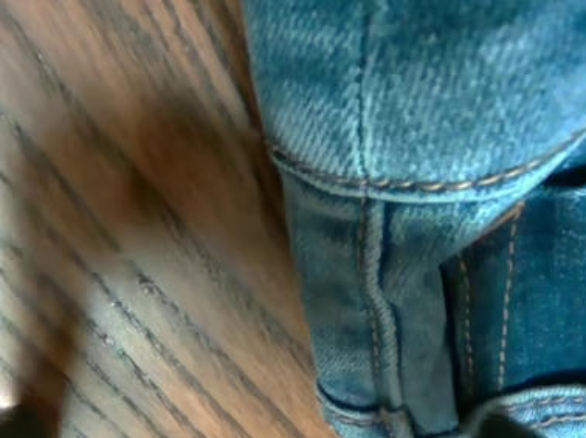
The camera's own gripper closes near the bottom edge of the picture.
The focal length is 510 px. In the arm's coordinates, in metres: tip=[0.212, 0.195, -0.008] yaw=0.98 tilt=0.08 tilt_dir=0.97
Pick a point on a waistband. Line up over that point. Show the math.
Waistband: pixel (416, 417)
Going straight down, the gripper lands at: (256, 415)
Gap right in the image ≈ 0.027 m
Gap up in the image ≈ 0.008 m
Image right, in the arm's axes = (cos(yaw), sin(yaw)) = (cos(0.98), sin(0.98)) = (0.557, 0.830)
Image up, in the arm's axes = (-sin(yaw), cos(yaw)) = (-0.830, 0.557)
Move = gap right × image right + gap up × image up = 0.027 × (0.557, 0.830) + 0.008 × (-0.830, 0.557) = (0.008, 0.027) m
New position = tip + move = (0.212, 0.195) + (0.008, 0.027) = (0.220, 0.222) m
Distance to move = √(0.008² + 0.027²) = 0.028 m
Lined up before the move (within 0.02 m)? 0.028 ≥ 0.02, so no
